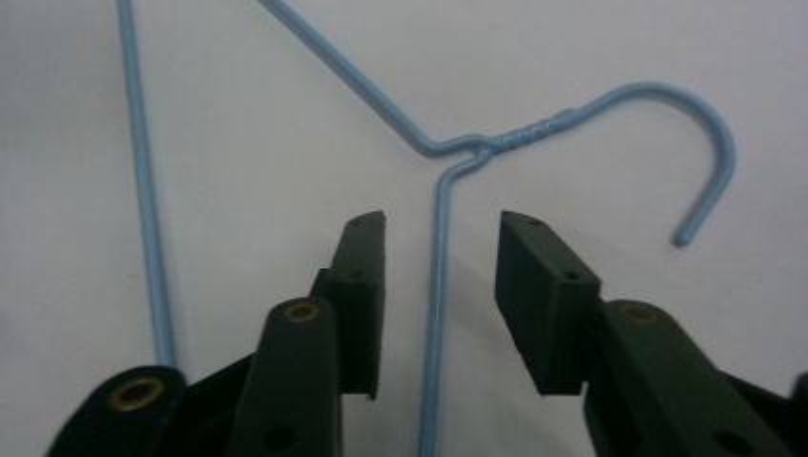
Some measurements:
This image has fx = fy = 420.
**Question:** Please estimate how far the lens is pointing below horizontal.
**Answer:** 71 deg.

